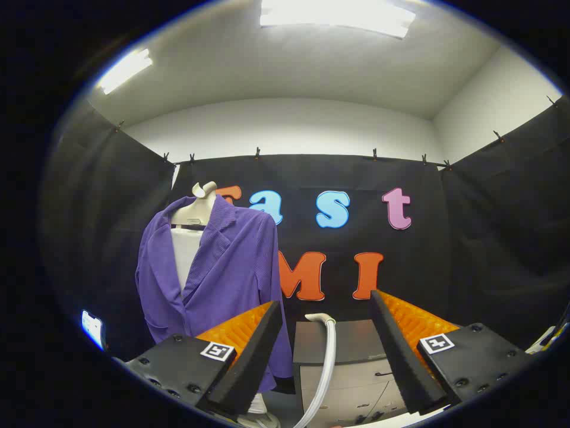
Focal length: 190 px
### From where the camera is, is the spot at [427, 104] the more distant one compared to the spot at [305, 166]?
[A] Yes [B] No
A

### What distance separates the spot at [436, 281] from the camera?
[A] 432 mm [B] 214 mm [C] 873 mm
C

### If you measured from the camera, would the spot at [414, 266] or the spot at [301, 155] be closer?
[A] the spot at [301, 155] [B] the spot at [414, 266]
B

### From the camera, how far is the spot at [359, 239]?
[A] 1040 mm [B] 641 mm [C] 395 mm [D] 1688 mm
A

